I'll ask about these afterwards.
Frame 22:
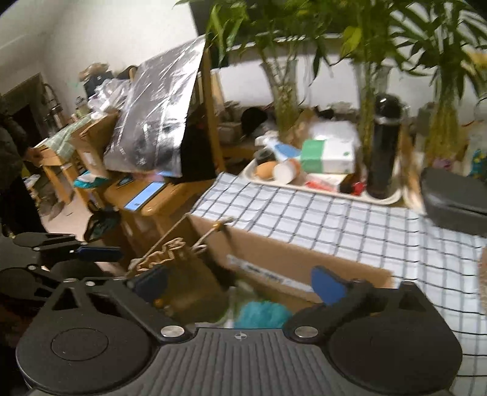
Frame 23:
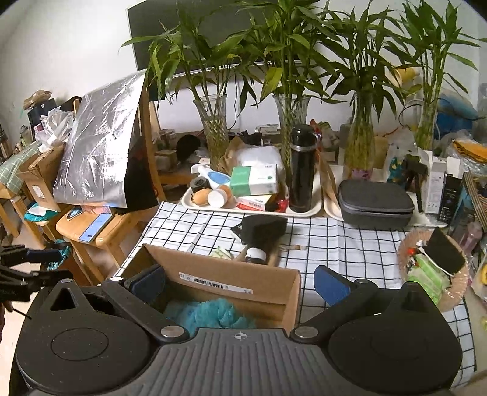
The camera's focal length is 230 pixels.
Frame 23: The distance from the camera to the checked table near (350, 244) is 51.0 cm.
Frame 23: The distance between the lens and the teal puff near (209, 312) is 31.5 cm.
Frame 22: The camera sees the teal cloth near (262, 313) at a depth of 23.6 cm.
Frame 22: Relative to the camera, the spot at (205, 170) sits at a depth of 82.6 cm.
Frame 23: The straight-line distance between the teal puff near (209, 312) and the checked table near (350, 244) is 37.6 cm.
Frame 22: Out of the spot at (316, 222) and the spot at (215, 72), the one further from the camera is the spot at (215, 72).
